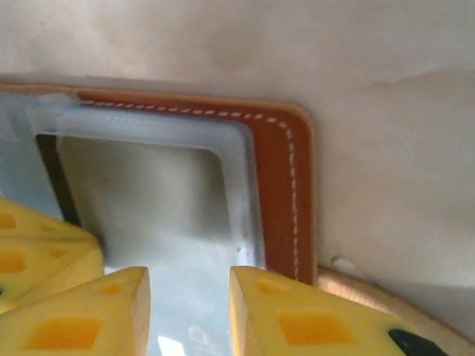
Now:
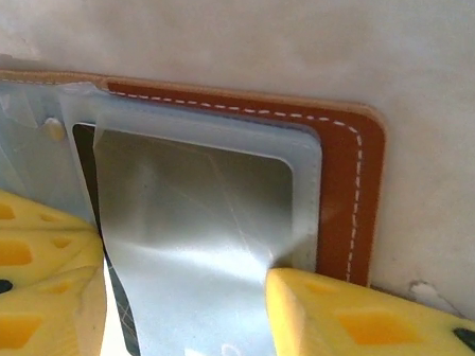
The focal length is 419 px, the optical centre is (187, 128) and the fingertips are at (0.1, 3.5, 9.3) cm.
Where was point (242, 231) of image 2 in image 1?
[193, 222]
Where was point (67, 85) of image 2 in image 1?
[45, 96]
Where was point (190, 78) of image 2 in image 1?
[136, 85]
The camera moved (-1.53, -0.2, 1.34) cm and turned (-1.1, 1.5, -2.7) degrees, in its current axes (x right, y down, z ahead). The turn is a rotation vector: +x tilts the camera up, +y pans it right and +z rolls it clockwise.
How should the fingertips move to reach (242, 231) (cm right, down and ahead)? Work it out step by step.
In image 1: (193, 222)
Lens distortion: small
Without the rotation = (193, 222) rotated by (1.1, -1.5, 2.7) degrees = (178, 214)
Shift in x = 178 - 242 = -64 px
Pixels from centre = 178 - 187 = -9 px
Depth = (focal length · move right - pixels from centre · move ahead) / shift = (419 · (-1.53) - (-9) · 1.34) / (-64) = (-641.07 - (-12.06)) / (-64) = -629.01 / (-64) = 9.8 cm
Right of the camera = (x - centre x) · depth / focal length = (242 - 187) · 9.8 / 419 = 1.3 cm
Down from the camera = (y - centre y) · depth / focal length = (231 - 128) · 9.8 / 419 = 2.4 cm
Offset = (right, down, depth) - fingertips = (1.3, 2.4, 9.8) - (0.1, 3.5, 9.3) = (1.2, -1.1, 0.5) cm
Would closing now pinch that exact spot? maybe
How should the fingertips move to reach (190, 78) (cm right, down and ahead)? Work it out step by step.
In image 1: (136, 85)
Lens distortion: small
Without the rotation = (136, 85) rotated by (1.1, -1.5, 2.7) degrees = (127, 74)
Shift in x = 127 - 190 = -63 px
Pixels from centre = 127 - 187 = -60 px
Depth = (focal length · move right - pixels from centre · move ahead) / shift = (419 · (-1.53) - (-60) · 1.34) / (-63) = (-641.07 - (-80.4)) / (-63) = -560.67 / (-63) = 8.9 cm
Right of the camera = (x - centre x) · depth / focal length = (190 - 187) · 8.9 / 419 = 0.1 cm
Down from the camera = (y - centre y) · depth / focal length = (78 - 128) · 8.9 / 419 = -1.1 cm
Offset = (right, down, depth) - fingertips = (0.1, -1.1, 8.9) - (0.1, 3.5, 9.3) = (0.0, -4.6, -0.4) cm
Would closing now pinch that exact spot? no
